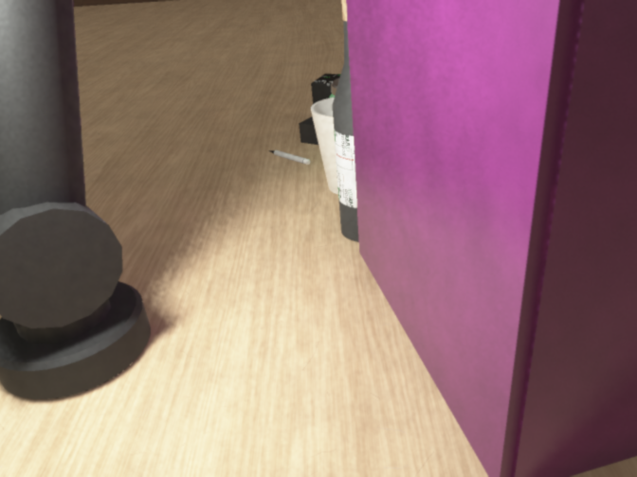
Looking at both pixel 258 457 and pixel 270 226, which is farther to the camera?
pixel 270 226

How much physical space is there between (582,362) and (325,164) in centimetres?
44.4

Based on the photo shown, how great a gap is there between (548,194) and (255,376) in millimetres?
265

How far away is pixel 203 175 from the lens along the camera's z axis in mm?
760

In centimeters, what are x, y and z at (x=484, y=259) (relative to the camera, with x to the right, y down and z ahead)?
(8.3, 1.1, 26.7)

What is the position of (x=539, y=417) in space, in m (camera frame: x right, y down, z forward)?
(0.115, 0.093, 0.275)

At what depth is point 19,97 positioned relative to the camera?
0.34m

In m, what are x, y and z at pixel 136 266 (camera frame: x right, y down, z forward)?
(-0.183, 0.028, 0.560)

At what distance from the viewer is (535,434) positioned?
28.0 cm

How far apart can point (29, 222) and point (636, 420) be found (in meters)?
0.38

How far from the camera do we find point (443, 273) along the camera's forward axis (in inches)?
12.87

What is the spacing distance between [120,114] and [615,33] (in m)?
1.01

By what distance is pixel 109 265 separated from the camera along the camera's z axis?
0.39m

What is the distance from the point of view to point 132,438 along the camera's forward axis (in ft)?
1.20

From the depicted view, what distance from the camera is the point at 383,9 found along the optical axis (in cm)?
34.9

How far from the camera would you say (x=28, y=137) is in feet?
1.13

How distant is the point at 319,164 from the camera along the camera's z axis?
0.76m

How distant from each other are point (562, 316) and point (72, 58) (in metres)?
0.33

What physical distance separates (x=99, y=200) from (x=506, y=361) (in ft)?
1.95
